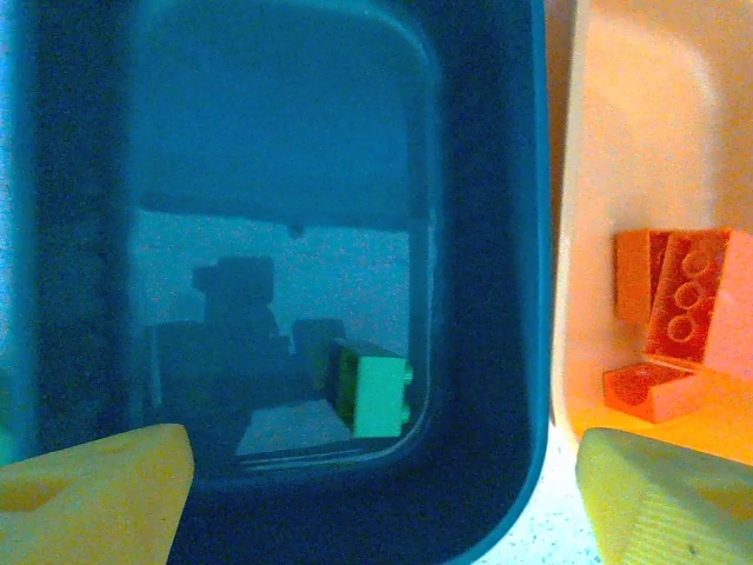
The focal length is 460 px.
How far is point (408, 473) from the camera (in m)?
0.204
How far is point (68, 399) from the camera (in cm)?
13.9
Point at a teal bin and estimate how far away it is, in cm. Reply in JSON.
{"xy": [278, 206], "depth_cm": 20.0}
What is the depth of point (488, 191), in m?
0.194
